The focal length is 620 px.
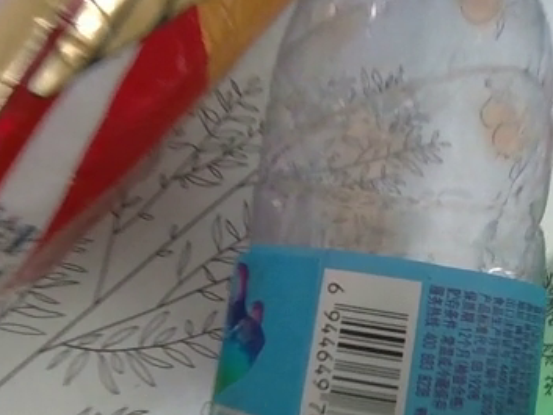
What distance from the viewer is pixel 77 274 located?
0.141m

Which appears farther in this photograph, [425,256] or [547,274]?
[547,274]

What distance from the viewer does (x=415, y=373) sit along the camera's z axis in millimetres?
81

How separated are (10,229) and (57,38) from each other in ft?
0.087

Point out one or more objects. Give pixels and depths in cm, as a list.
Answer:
- blue-labelled bottle (387,310): 8.2 cm

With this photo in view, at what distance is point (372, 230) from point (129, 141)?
39 mm

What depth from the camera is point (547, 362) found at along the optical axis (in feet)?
0.543

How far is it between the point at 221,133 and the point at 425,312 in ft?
0.257

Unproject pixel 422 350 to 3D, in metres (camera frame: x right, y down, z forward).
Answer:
(0.020, 0.019, 0.081)

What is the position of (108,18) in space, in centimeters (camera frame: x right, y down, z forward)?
(-2.2, -2.5, 8.6)

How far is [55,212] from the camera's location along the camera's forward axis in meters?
0.092

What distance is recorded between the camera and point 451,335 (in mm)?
82

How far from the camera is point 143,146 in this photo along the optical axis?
0.329 ft

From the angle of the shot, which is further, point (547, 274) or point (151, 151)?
point (547, 274)

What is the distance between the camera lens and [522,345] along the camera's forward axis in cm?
8.7

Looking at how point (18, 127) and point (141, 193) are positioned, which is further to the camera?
point (141, 193)

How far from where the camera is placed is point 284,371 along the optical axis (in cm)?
8.5

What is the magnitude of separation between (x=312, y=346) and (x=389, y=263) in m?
0.016
